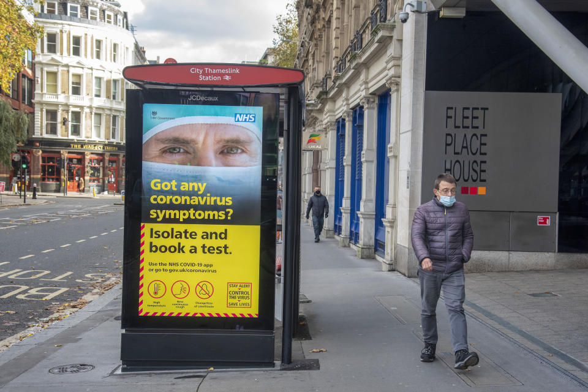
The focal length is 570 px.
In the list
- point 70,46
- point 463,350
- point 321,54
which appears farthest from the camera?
point 70,46

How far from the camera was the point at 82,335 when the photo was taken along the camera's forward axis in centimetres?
698

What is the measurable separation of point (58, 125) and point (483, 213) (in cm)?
5735

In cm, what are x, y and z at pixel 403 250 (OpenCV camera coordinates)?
(219, 108, 1134)

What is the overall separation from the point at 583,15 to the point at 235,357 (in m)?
9.91

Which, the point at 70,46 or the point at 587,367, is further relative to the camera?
the point at 70,46

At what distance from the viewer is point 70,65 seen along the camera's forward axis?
60.8 meters

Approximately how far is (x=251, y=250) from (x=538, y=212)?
7514 millimetres

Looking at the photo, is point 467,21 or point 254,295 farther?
point 467,21

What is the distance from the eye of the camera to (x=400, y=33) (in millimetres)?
11750

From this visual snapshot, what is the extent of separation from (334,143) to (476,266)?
1164 centimetres

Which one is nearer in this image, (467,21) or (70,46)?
(467,21)

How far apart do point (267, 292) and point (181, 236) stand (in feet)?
3.20

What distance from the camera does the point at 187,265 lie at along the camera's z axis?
539cm

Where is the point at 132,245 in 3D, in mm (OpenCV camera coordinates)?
(-1517, 463, 5363)

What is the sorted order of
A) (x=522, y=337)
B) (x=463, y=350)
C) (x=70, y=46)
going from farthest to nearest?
(x=70, y=46) > (x=522, y=337) > (x=463, y=350)

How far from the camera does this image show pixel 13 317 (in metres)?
8.07

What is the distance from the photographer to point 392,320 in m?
7.34

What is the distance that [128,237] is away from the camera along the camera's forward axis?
211 inches

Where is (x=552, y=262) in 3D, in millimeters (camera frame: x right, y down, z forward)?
(5027, 1291, 11086)

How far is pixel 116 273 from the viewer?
12305 millimetres

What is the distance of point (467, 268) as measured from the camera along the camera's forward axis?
10984mm

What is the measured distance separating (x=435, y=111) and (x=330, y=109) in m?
11.5
